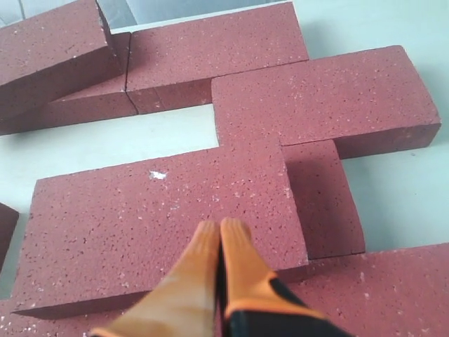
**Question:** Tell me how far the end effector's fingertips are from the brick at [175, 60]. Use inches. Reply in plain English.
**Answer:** The distance separating the brick at [175, 60] from the fingertips is 15.2in.

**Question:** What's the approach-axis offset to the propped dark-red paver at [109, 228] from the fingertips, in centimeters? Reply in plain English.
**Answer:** Looking down the gripper's axis, the fingertips are behind the propped dark-red paver at [109, 228] by 15.5cm.

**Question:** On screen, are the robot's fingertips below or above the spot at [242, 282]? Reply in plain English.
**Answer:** The robot's fingertips appear above the spot at [242, 282] in the picture.

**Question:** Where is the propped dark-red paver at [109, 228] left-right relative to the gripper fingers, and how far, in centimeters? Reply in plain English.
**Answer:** The lateral offset of the propped dark-red paver at [109, 228] from the gripper fingertips is 9.5cm to the left.

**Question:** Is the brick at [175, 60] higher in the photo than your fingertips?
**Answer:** Yes.

